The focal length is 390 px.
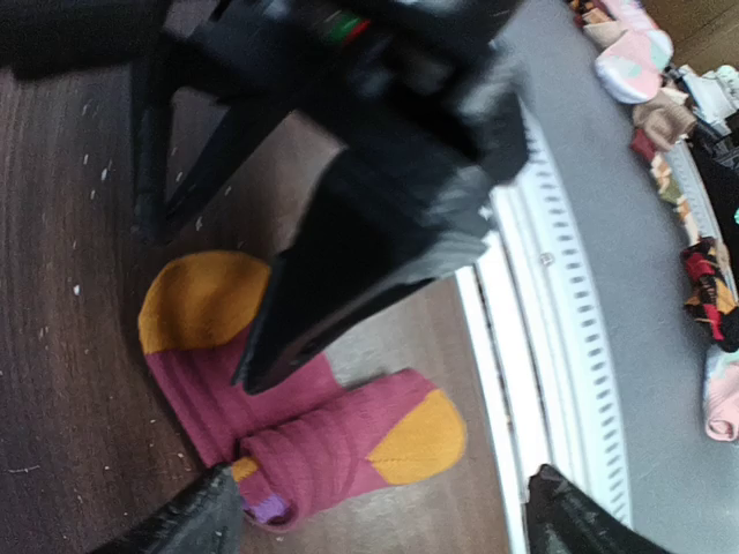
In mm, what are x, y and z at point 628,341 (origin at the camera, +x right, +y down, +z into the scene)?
(208, 44, 278)

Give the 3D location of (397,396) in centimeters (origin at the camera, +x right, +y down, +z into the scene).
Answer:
(0.8, 4.7, 16.5)

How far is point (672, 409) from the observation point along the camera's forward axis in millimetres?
290

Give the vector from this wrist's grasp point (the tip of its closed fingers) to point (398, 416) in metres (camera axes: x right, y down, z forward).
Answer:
(0.007, 0.002, 0.068)

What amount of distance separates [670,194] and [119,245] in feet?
1.734

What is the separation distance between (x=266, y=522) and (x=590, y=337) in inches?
9.66

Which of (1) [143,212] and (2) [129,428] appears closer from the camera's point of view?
(1) [143,212]

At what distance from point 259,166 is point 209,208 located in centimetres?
3.6

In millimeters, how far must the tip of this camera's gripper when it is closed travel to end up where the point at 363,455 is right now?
61

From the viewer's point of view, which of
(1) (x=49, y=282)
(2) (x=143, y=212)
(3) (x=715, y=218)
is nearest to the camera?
(2) (x=143, y=212)

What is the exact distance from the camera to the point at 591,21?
41.5 centimetres

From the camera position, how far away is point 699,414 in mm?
312

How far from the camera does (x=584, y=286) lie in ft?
0.879

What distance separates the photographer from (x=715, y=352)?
32.2 centimetres

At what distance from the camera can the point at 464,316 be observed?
0.221 meters

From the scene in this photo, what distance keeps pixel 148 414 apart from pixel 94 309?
5.4 centimetres

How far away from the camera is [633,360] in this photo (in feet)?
0.902

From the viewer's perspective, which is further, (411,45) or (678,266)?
(678,266)

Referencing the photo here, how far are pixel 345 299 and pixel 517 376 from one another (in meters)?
0.191

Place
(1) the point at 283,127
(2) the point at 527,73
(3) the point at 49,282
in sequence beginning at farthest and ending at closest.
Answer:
(2) the point at 527,73 → (1) the point at 283,127 → (3) the point at 49,282

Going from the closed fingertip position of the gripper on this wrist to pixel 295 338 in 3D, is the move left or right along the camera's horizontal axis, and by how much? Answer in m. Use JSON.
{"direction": "left", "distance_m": 0.019}

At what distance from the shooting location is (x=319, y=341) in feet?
0.353

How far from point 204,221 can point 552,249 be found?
228mm

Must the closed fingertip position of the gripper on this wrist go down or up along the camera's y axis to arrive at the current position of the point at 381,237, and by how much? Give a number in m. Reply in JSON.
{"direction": "up", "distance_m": 0.061}

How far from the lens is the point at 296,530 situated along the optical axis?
156mm

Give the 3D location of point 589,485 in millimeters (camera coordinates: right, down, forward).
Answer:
(151, 141, 227)
